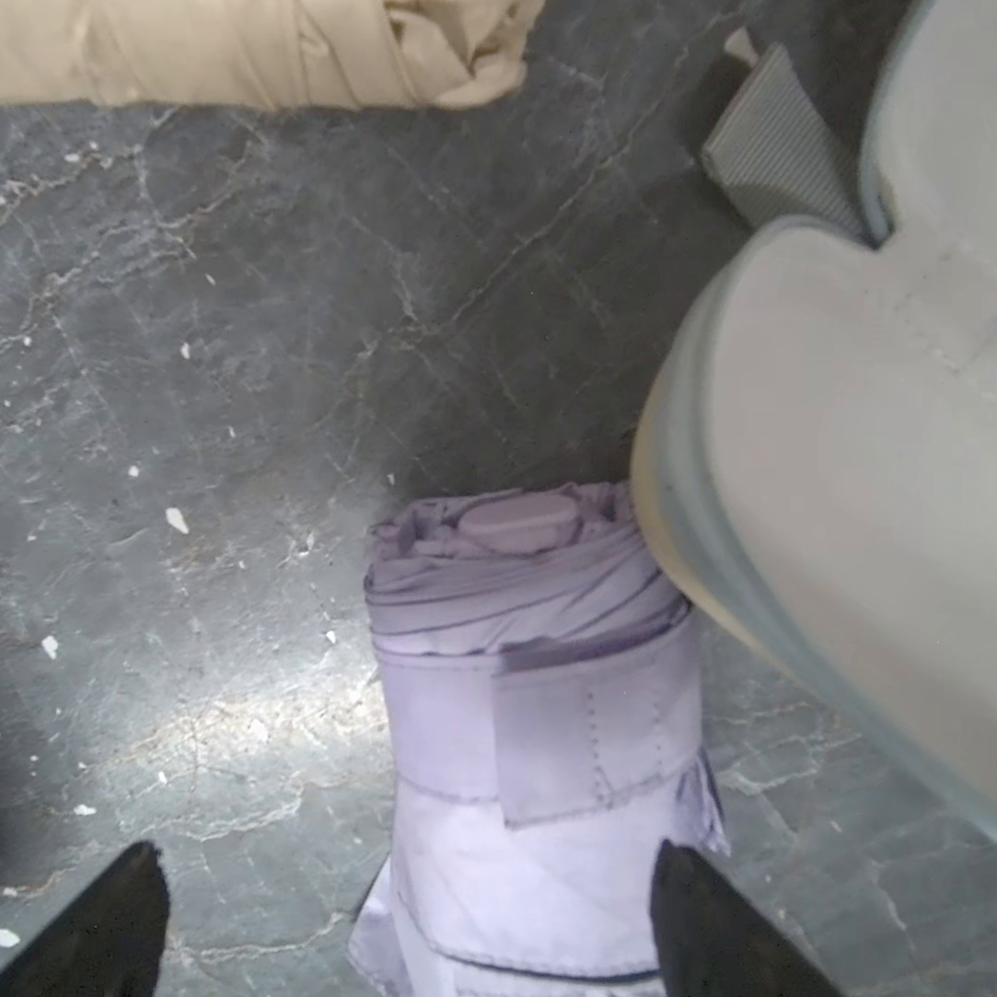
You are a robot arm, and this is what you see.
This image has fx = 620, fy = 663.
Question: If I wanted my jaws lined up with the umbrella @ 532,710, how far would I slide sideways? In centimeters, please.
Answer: Right by 2.1 cm.

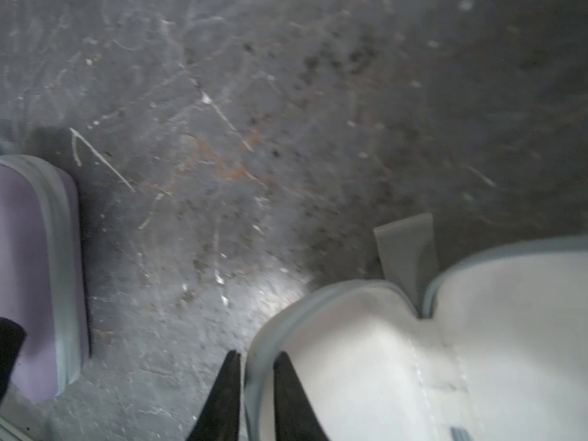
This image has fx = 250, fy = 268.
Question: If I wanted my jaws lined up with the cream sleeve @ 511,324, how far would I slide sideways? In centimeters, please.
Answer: Right by 9.6 cm.

